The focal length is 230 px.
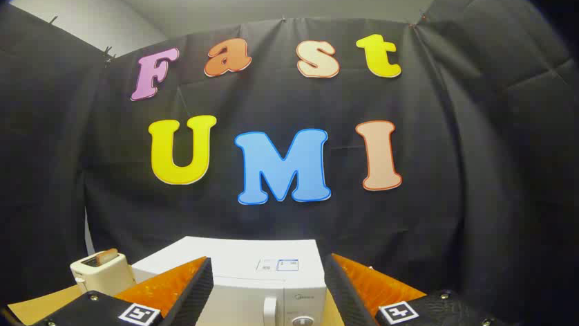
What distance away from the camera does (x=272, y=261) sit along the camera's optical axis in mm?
441

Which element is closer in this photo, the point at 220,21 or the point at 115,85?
the point at 115,85

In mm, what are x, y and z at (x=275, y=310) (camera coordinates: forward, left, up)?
(314, 18, -293)

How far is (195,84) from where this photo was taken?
860 mm

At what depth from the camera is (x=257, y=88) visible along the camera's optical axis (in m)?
0.831

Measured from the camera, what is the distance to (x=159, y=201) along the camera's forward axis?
0.788 metres

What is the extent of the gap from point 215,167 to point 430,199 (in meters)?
0.799

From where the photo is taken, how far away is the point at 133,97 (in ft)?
2.829

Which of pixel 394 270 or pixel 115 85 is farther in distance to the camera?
pixel 115 85

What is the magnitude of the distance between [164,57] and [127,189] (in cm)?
76.0

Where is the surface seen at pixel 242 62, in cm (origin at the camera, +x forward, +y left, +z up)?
(85.8, 18.8, 48.9)

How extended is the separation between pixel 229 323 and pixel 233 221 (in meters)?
0.460

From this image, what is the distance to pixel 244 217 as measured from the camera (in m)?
0.765

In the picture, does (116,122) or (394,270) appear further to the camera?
(116,122)

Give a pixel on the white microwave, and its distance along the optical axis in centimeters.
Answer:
[251, 300], 33.0 centimeters

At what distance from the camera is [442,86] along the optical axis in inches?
28.52

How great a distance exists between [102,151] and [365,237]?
1227mm

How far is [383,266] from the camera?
0.704m

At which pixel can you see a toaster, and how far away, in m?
(101, 271), 0.400 m
